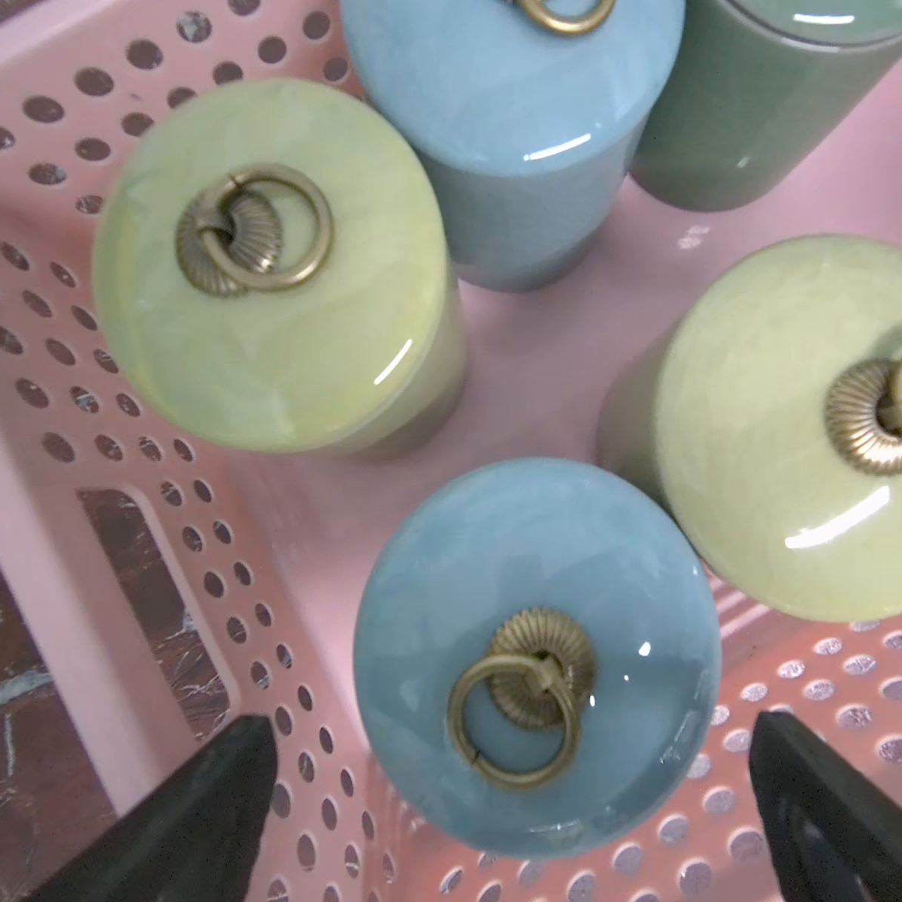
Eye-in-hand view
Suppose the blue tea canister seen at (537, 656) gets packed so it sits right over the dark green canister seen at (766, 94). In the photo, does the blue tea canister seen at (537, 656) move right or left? Right.
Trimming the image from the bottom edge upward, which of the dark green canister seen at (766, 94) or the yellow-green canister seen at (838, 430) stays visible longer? The dark green canister.
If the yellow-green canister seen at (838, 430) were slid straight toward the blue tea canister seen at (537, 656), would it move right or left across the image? Left.
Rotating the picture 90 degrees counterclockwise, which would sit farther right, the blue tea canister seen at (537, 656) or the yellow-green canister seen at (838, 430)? The blue tea canister.
